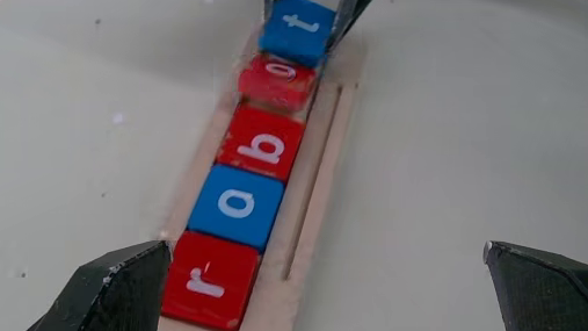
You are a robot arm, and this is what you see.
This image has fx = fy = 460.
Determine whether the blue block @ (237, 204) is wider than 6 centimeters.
No.
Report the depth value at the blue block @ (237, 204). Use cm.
18.4 centimeters.
